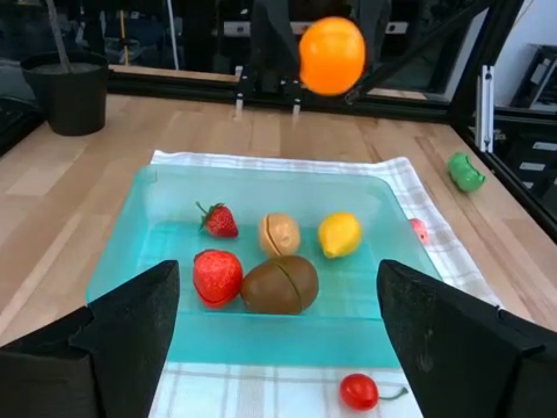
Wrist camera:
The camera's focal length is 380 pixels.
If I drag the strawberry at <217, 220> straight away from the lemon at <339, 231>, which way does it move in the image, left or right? Left.
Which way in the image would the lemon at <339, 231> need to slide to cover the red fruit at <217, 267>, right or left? Left.
